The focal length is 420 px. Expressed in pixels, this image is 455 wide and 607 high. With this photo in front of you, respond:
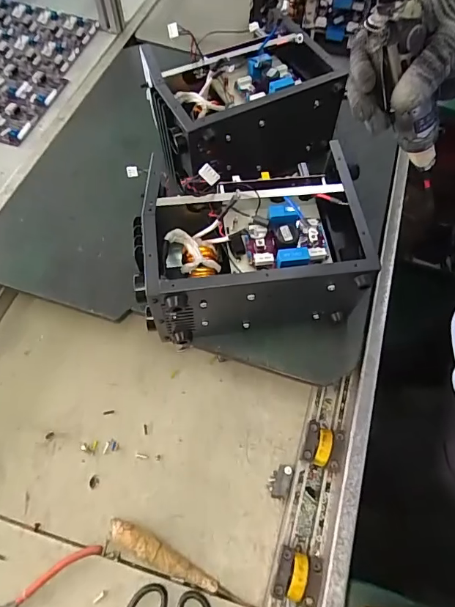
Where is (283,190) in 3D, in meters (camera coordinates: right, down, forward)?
(0.072, -0.144, 0.523)

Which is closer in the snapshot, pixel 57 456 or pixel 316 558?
pixel 316 558

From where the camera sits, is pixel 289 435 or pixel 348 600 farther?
pixel 289 435

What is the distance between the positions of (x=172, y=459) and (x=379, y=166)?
0.598 metres

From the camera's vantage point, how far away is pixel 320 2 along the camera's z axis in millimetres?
817

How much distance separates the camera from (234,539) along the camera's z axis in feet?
1.860

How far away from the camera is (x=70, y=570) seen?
0.545 meters

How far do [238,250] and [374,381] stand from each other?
0.261 meters

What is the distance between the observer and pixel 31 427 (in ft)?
2.051

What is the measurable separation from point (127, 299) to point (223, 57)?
1.327 feet

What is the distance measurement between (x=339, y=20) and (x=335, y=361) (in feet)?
2.394

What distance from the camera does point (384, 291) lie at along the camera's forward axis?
0.635 metres

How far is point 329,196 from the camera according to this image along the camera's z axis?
1.707 feet

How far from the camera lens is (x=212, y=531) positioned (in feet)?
1.881

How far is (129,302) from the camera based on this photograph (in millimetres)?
615

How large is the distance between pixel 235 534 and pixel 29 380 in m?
0.370

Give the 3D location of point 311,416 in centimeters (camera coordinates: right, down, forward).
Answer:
(12.0, 15.9, 60.2)

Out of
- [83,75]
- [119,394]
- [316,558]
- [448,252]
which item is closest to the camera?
[316,558]

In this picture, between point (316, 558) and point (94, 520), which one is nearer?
point (316, 558)

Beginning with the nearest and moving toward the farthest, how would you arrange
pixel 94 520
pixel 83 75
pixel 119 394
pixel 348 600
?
pixel 348 600 < pixel 94 520 < pixel 119 394 < pixel 83 75

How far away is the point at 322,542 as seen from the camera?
528 millimetres

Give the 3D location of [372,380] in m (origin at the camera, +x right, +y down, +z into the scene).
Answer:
(0.199, 0.104, 0.571)

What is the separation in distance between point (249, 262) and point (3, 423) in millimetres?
425
